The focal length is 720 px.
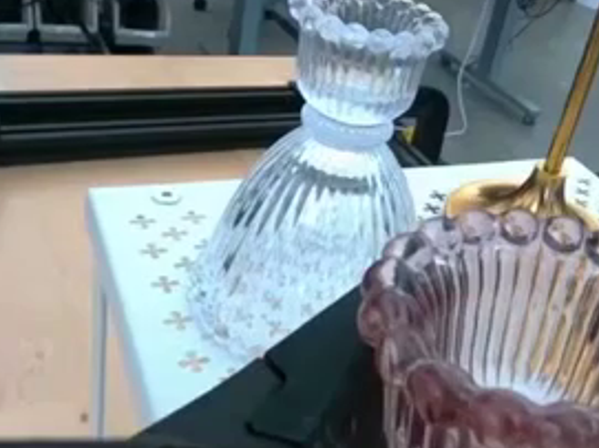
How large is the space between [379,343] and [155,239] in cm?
16.3

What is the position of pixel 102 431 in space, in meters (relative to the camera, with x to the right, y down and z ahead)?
(-0.082, 0.090, 0.339)

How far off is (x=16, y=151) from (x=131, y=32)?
5.692 ft

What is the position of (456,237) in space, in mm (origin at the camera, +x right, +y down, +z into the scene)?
(20, 2, 91)

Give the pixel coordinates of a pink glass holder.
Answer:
(536, 369)

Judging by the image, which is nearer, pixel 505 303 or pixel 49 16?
pixel 505 303

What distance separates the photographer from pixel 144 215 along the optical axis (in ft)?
0.800

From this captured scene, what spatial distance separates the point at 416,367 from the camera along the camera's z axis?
7.4 cm

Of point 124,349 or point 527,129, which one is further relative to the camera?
point 527,129

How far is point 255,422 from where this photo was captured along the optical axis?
0.210ft

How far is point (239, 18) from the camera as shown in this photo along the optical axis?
2.670 metres

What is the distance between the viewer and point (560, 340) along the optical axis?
9.2 centimetres

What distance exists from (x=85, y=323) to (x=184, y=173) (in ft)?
0.534

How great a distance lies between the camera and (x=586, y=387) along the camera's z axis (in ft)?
0.294

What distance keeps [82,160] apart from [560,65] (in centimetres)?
354.8

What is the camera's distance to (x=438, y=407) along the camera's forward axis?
0.071 metres

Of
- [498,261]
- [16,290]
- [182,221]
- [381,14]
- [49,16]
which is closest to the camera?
[498,261]

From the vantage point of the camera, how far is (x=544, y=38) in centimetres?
395.2
